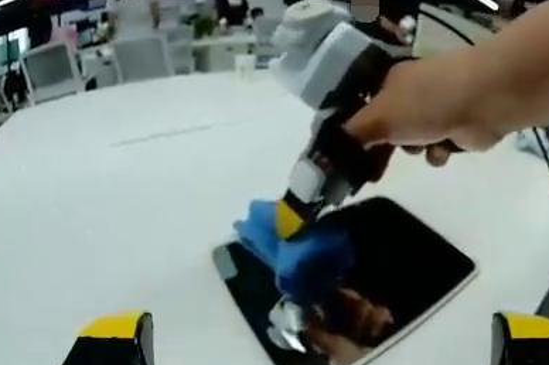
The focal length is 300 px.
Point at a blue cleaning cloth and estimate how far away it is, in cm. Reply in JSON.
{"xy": [309, 262], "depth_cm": 24.0}
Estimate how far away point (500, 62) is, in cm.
12.1
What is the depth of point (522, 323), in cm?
8.2
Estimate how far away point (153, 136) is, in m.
0.512
